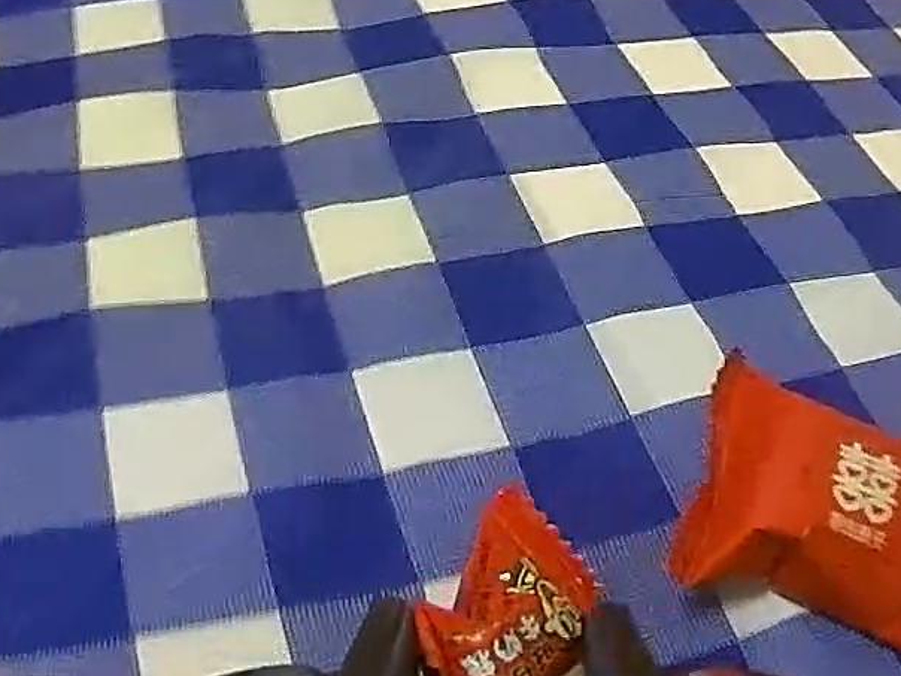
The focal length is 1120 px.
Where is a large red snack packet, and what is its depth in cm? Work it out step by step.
Pixel: (852, 520)
Edge pixels: (815, 609), (872, 427)
Span in pixels = √((872 - 815)² + (609 - 427)²) = 191 px
True span ≈ 3.6 cm
Depth = focal length × true span / span in pixels = 1120 × 3.6 / 191 = 21.1 cm
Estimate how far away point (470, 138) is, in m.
0.295
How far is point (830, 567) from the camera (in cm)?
19.0
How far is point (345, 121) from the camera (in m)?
0.295
